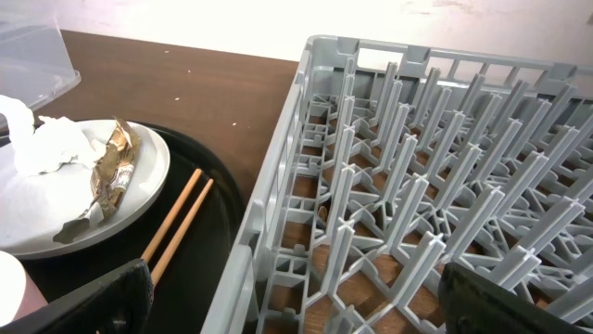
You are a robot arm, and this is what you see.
What's the distance from the claw tips to the white tissue? Give it in cm. No need to be exact. Format: JSON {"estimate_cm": 32}
